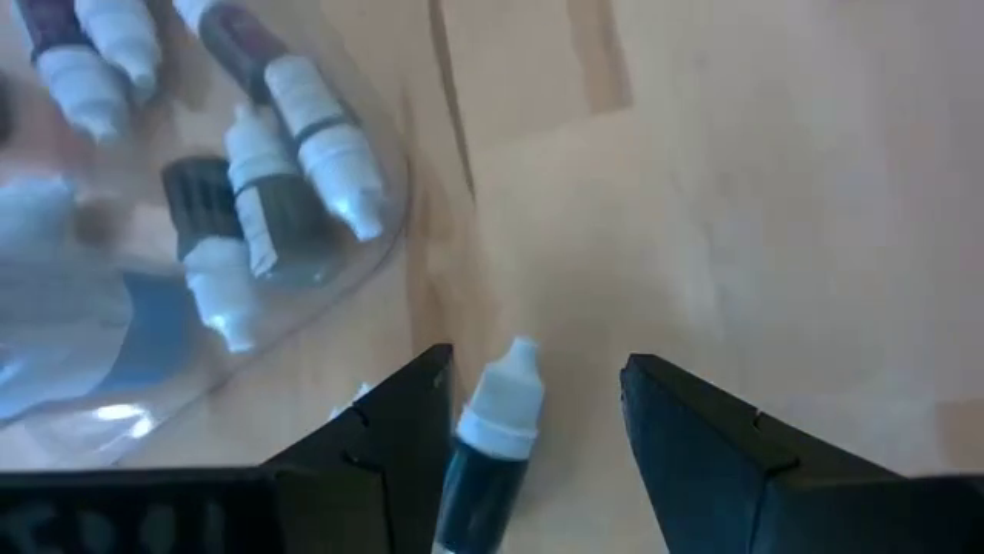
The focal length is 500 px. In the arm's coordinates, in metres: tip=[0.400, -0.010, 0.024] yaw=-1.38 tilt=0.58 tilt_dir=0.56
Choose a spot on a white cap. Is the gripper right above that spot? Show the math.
White cap: pixel (497, 423)
Spot straight below the gripper: (553, 371)
Gap right in the image ≈ -0.011 m
Gap up in the image ≈ -0.012 m
Image right, in the arm's axes = (cos(yaw), sin(yaw)) = (cos(-1.38), sin(-1.38)) = (0.190, -0.982)
Image up, in the arm's axes = (-sin(yaw), cos(yaw)) = (0.982, 0.190)
Move = gap right × image right + gap up × image up = -0.011 × (0.190, -0.982) + (-0.012) × (0.982, 0.190) = (-0.014, 0.009) m
New position = tip + move = (0.400, -0.010) + (-0.014, 0.009) = (0.386, -0.001) m
Length of the move = √((-0.014)² + 0.009²) = 0.017 m
Lined up (within 0.02 m)? 0.017 < 0.02, so yes
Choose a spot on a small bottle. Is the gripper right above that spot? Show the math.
Small bottle: pixel (80, 79)
Spot straight below the gripper: (553, 371)
Gap right in the image ≈ -0.133 m
Gap up in the image ≈ 0.084 m
Image right, in the arm's axes = (cos(yaw), sin(yaw)) = (cos(-1.38), sin(-1.38)) = (0.190, -0.982)
Image up, in the arm's axes = (-sin(yaw), cos(yaw)) = (0.982, 0.190)
Move = gap right × image right + gap up × image up = -0.133 × (0.190, -0.982) + 0.084 × (0.982, 0.190) = (0.057, 0.147) m
New position = tip + move = (0.400, -0.010) + (0.057, 0.147) = (0.457, 0.137) m
Length of the move = √(0.057² + 0.147²) = 0.158 m
Lined up (within 0.02 m)? 0.158 ≥ 0.02, so no
